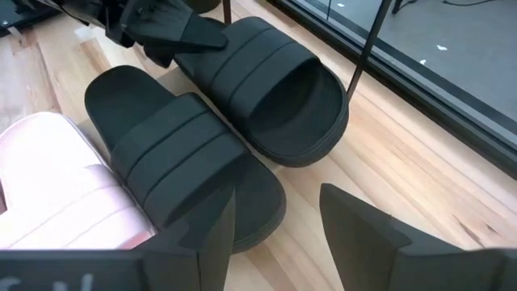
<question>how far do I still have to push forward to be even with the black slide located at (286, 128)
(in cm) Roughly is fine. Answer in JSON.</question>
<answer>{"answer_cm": 12}</answer>
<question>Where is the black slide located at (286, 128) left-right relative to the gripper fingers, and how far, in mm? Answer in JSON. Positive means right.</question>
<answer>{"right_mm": 14}</answer>
